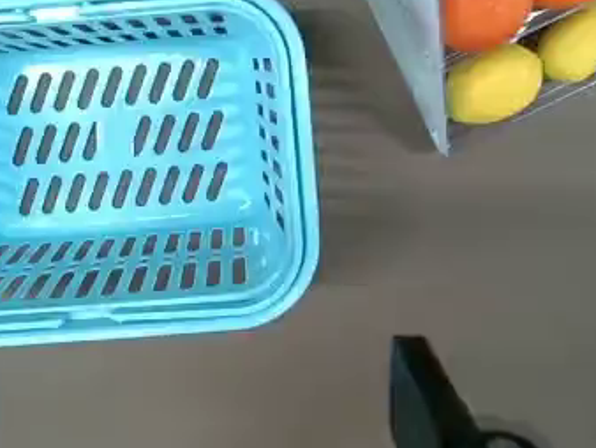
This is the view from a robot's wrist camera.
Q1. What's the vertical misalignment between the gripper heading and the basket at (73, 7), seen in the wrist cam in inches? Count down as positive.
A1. -3.5

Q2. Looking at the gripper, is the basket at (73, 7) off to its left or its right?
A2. left

